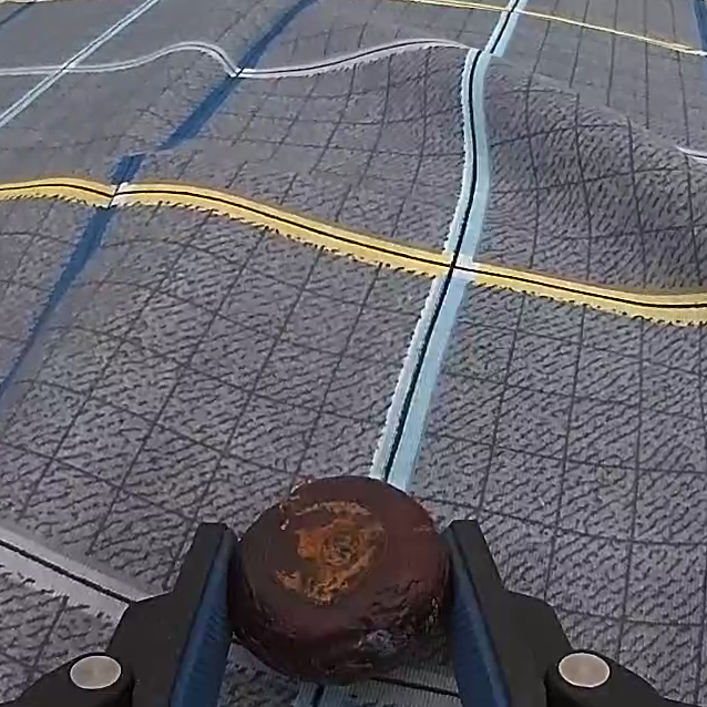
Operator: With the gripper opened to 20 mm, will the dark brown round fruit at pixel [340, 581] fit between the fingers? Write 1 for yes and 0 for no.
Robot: 0
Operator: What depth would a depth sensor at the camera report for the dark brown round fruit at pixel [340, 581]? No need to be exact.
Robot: 102 mm
